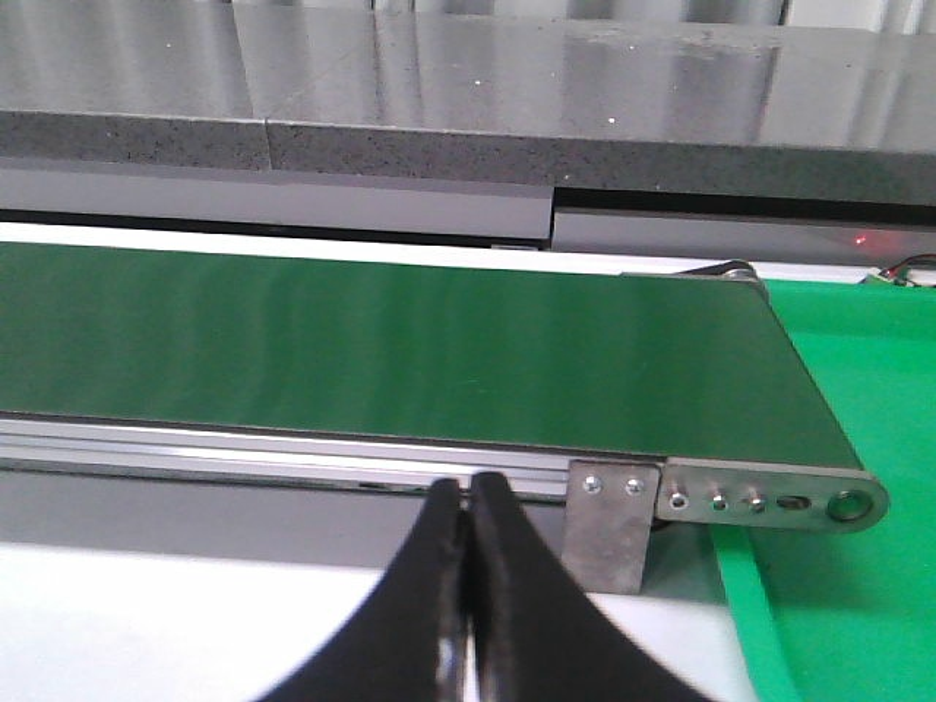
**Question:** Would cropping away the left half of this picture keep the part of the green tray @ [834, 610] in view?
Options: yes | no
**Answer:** yes

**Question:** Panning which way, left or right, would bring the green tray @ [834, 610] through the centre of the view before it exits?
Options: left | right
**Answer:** right

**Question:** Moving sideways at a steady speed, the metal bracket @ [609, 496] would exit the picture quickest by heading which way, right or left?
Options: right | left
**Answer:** right

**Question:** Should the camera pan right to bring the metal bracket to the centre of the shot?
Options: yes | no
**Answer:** yes

